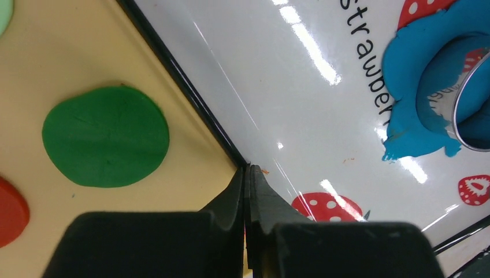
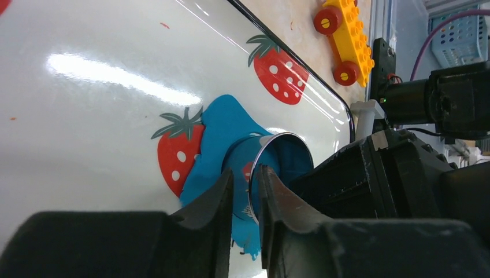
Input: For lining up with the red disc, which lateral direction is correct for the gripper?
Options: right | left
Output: right
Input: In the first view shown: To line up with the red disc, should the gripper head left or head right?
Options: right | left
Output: left
